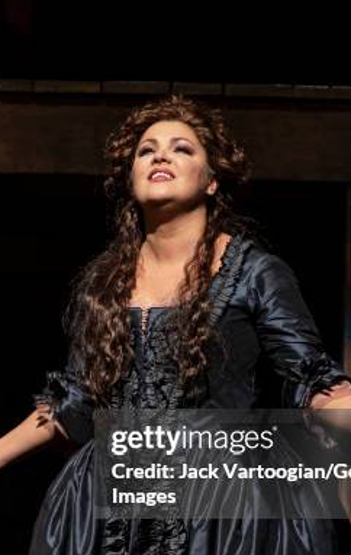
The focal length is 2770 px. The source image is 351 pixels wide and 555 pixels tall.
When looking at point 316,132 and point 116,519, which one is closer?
point 116,519

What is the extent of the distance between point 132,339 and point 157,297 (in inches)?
5.6

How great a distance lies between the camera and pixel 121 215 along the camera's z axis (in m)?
6.72

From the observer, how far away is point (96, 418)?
6.21 meters

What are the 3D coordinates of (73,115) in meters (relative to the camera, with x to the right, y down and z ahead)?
(-0.29, -0.46, 7.80)

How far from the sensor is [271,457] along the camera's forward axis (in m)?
6.09

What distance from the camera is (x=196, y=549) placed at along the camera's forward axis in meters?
5.84

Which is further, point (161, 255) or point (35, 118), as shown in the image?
point (35, 118)

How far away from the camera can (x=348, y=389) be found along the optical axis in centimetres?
577

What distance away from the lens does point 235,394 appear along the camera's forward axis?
6169mm

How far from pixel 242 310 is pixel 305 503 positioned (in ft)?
1.56

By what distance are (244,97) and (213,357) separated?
1.75 metres

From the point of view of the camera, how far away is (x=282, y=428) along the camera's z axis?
616 centimetres

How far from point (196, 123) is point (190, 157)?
17 centimetres

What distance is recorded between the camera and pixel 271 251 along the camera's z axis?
658cm

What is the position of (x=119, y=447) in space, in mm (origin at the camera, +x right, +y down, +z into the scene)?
(-122, 372, 6074)

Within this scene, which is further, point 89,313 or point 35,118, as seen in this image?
point 35,118

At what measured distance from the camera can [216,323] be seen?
6120 millimetres

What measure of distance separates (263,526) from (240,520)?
0.06m

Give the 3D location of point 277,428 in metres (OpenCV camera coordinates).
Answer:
(0.23, 0.33, 6.15)

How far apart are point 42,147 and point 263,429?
1.94 m
